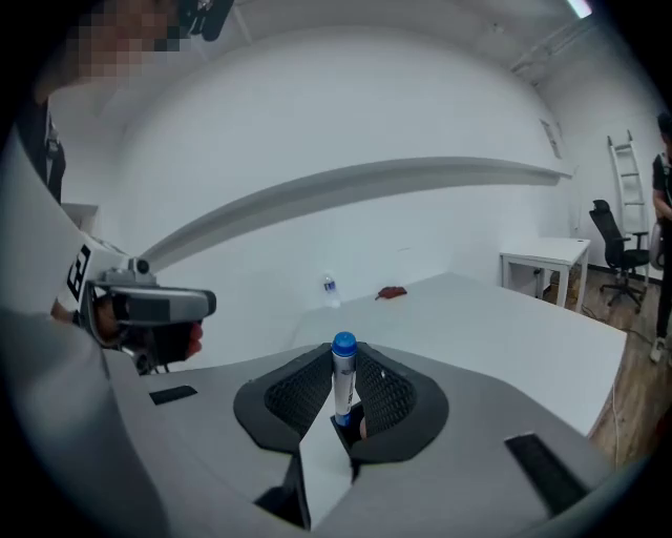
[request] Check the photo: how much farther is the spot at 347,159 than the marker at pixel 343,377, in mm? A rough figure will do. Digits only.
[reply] 544
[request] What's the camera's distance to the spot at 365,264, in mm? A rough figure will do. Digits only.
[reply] 898
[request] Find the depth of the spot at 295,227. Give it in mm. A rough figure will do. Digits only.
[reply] 824
